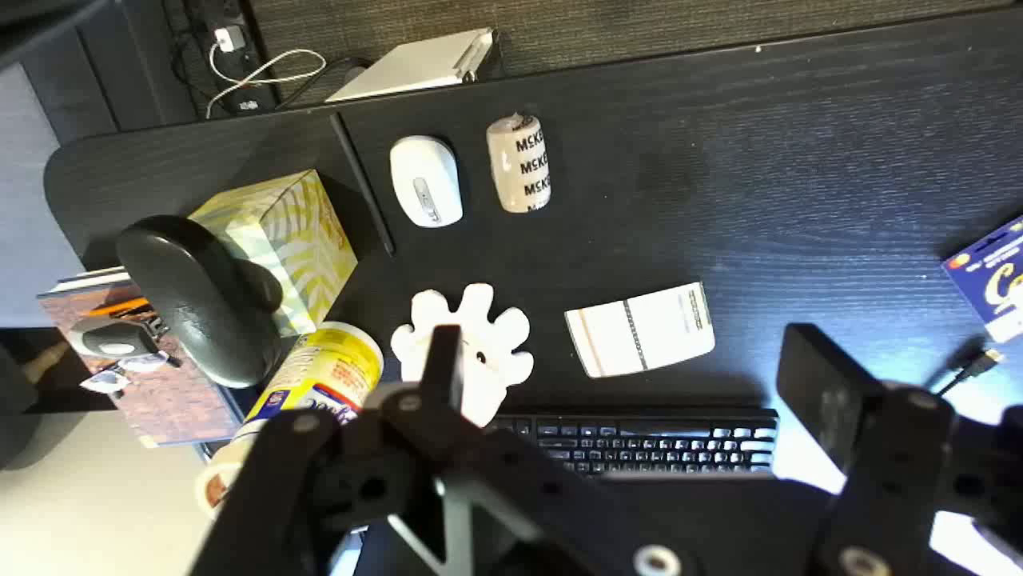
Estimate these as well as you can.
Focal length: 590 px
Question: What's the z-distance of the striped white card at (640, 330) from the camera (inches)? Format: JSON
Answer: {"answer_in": 25.8}

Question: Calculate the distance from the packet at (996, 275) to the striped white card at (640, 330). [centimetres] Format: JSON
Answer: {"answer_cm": 35.5}

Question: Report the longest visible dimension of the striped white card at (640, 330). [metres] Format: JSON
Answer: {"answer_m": 0.153}

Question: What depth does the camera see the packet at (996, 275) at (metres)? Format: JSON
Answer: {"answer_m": 0.591}

